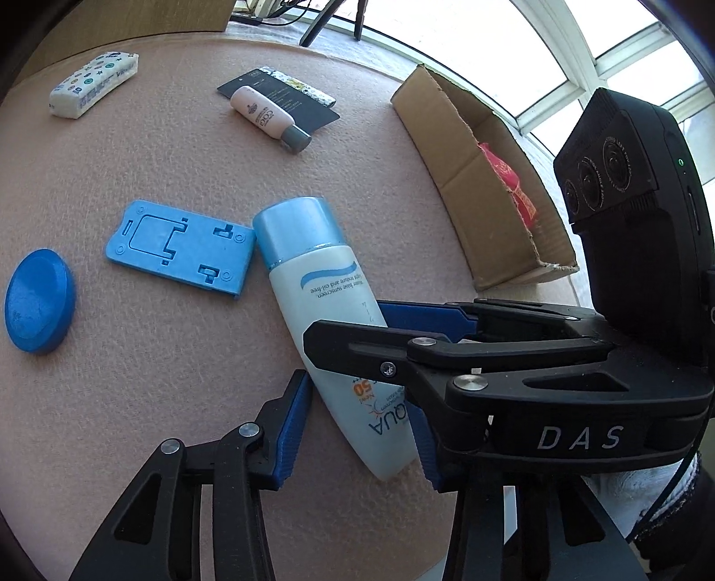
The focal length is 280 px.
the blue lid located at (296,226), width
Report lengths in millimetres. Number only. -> 39
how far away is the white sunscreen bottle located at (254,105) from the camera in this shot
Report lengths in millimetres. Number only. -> 142
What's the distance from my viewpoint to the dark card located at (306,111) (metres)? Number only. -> 0.177
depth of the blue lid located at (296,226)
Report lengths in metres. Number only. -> 0.117
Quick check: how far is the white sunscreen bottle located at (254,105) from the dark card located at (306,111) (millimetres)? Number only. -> 49
